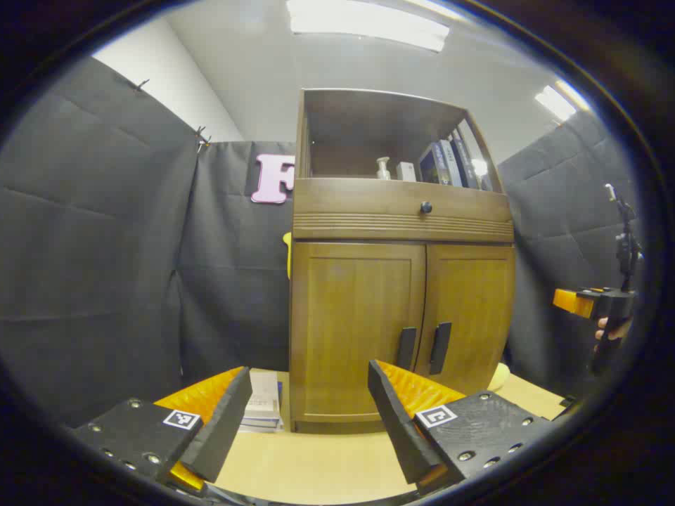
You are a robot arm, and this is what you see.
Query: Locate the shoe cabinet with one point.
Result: (399,260)
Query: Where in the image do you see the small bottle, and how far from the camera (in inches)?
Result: (382,168), 29.1 inches
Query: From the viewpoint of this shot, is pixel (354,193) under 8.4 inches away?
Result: Nope.
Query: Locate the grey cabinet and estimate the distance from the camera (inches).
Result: The camera can't see the grey cabinet from here.
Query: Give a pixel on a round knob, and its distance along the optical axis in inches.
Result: (425,208), 18.9 inches
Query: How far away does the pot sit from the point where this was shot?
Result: I don't see any pot in this image.
